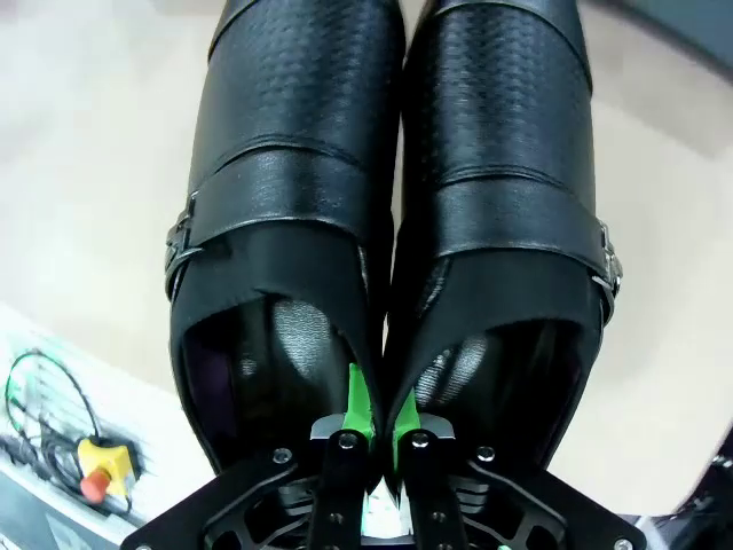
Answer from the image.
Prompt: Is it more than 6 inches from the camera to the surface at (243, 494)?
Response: No.

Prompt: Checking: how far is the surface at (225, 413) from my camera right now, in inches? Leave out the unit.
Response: 5.4

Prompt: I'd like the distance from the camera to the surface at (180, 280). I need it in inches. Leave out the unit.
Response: 4.7

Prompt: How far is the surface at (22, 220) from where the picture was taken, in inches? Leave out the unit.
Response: 12.6

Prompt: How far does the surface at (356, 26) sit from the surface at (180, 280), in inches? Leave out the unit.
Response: 4.2

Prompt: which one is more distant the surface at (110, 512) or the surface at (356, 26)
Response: surface at (110, 512)

